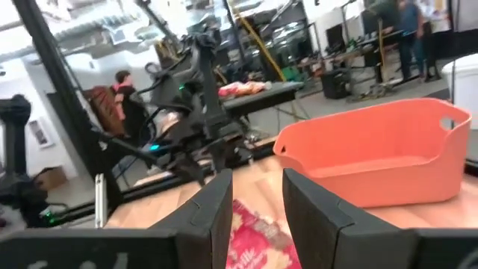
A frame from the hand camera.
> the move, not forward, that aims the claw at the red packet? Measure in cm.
right 2.4, down 21.5
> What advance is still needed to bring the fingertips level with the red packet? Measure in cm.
17.4
